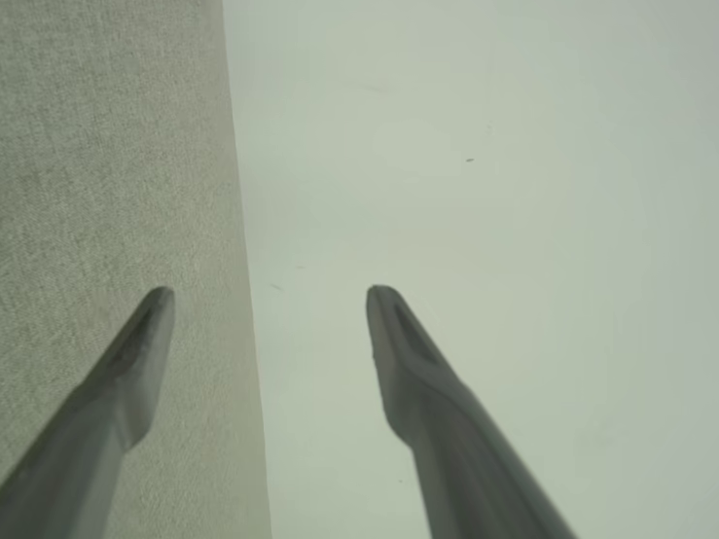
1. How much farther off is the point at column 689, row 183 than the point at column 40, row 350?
That's about 15.2 inches.
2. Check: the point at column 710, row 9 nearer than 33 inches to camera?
yes
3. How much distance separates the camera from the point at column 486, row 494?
I'd say 2.6 inches.
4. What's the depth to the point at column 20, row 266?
Close to 5.2 inches.
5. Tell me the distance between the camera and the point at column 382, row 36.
Roughly 19.3 inches.
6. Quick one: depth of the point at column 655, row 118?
The camera is 20.0 inches from the point at column 655, row 118.
